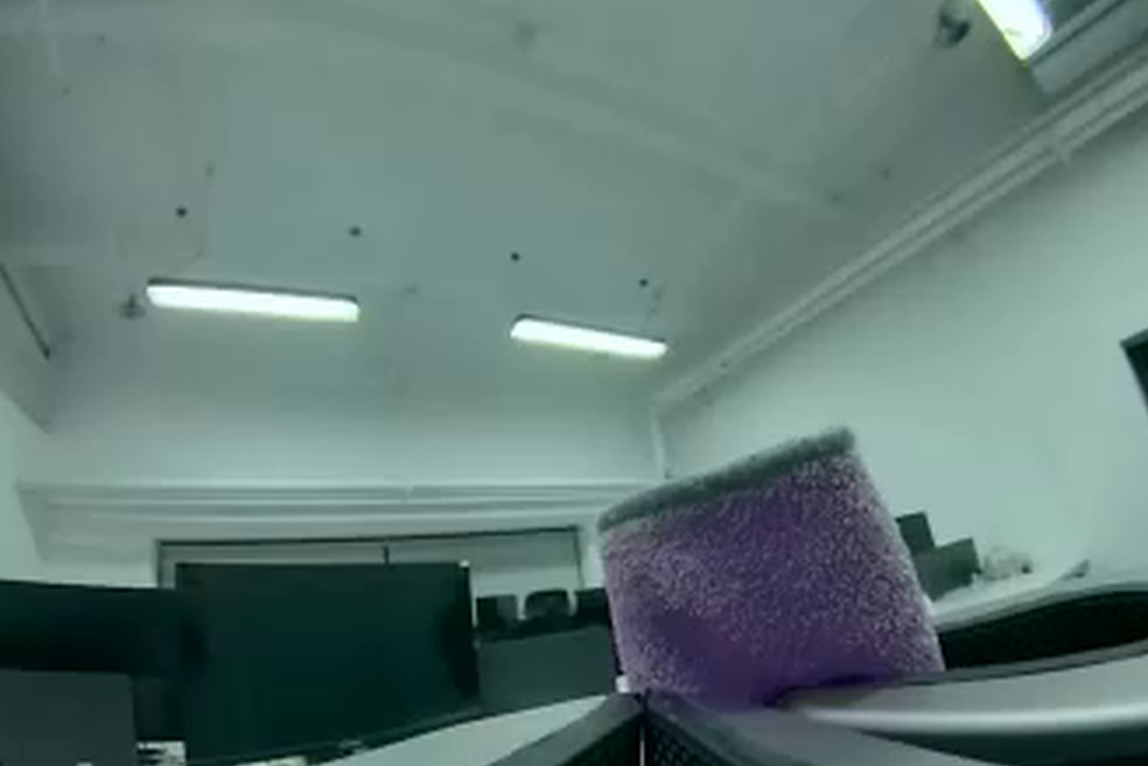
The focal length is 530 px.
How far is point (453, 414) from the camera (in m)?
4.326
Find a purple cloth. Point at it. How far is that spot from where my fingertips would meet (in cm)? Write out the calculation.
Where the fingertips would meet: at (662, 676), depth ≈ 11.0 cm
Purple cloth: at (761, 578), depth ≈ 10.3 cm
Ahead = object depth − fingertip depth = 10.3 − 11.0 = -0.7 cm
Right of the fingertips ≈ 1.9 cm
Down from the fingertips ≈ -2.4 cm
Total distance = √(ahead² + right² + down²) = √((-0.7)² + 1.9² + (-2.4)²) = 3.1 cm
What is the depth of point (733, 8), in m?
2.128
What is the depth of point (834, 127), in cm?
285.5
